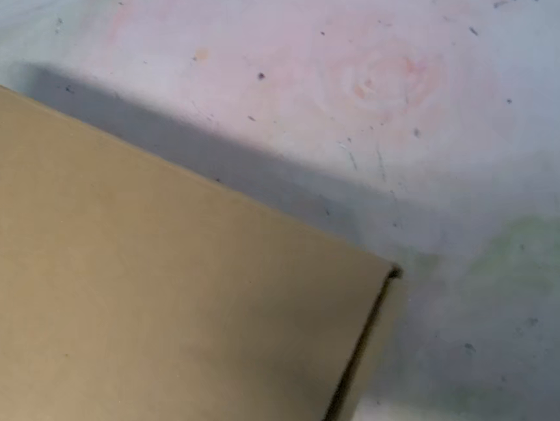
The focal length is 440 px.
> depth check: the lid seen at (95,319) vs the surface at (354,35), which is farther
surface at (354,35)
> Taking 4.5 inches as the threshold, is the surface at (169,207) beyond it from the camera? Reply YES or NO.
YES
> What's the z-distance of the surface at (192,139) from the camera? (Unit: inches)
8.6
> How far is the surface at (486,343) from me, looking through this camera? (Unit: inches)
7.6
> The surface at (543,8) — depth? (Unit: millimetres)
230
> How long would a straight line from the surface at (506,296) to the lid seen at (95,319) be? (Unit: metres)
0.164
